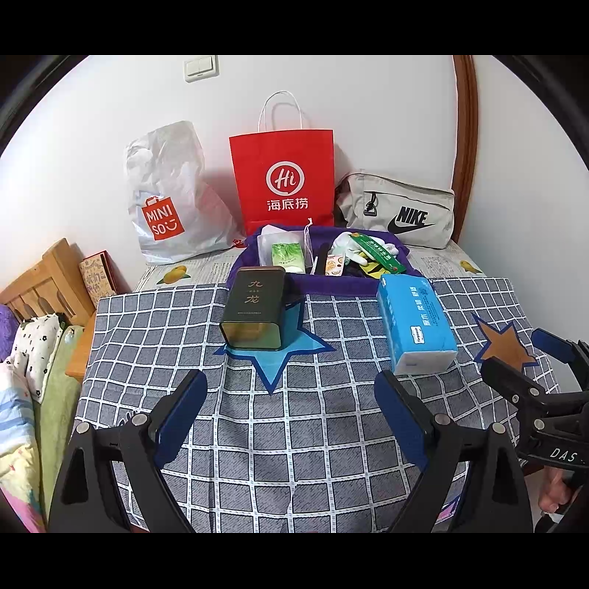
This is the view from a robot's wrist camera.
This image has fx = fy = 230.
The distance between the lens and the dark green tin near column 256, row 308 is 290 mm.
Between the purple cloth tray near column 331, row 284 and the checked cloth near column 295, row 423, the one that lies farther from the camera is the purple cloth tray.
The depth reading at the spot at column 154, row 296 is 386 mm.
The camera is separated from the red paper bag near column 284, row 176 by 442 mm.
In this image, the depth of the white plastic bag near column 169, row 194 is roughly 363 mm.
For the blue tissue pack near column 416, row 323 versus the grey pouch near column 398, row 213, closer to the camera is the blue tissue pack.
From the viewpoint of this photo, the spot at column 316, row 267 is 435 mm away.
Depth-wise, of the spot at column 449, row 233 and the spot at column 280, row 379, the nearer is the spot at column 280, row 379.
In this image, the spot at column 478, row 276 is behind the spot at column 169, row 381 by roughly 152 mm.
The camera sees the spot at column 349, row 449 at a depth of 213 mm.
